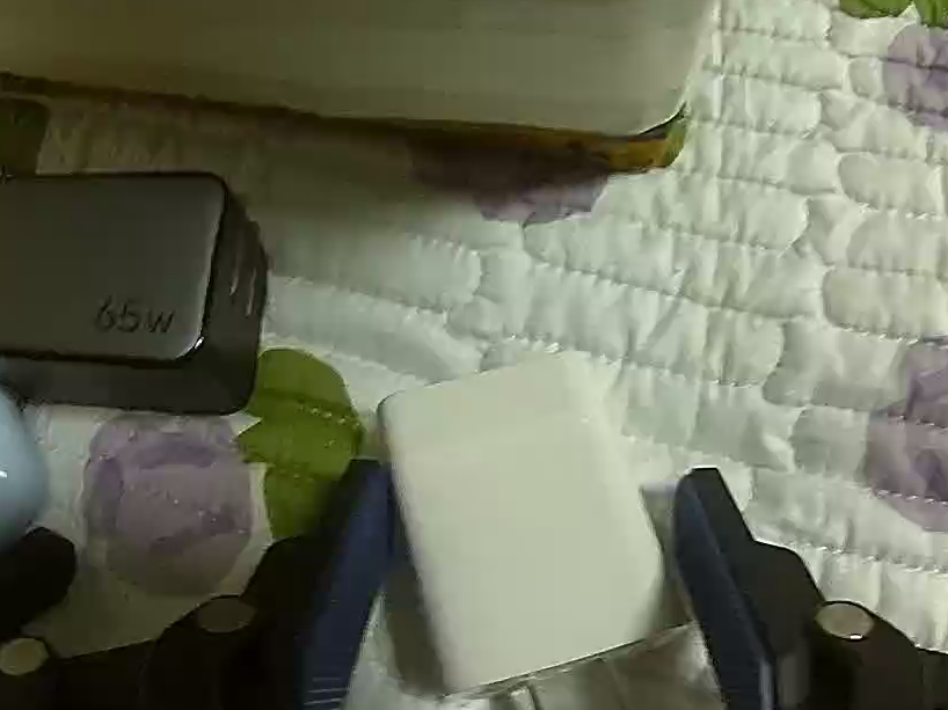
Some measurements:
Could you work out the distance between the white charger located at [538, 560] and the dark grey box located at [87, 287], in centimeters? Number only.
9.6
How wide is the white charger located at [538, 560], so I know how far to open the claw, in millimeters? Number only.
37
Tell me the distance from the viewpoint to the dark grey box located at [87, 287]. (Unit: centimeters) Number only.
11.8
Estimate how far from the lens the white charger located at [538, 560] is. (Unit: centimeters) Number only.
10.4
